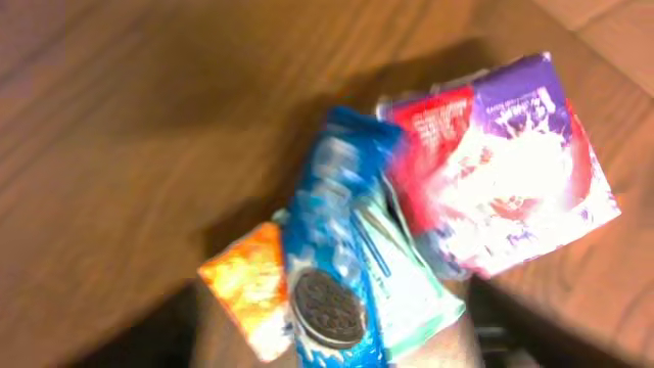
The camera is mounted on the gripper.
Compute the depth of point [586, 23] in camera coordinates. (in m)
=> approx. 0.293 m
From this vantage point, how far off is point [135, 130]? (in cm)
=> approx. 23.6 cm
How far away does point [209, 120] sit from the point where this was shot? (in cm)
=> approx. 24.4 cm
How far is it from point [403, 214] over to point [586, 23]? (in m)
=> approx. 0.256 m
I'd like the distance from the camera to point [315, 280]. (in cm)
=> approx. 18.9 cm
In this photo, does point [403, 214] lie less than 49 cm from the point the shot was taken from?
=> yep
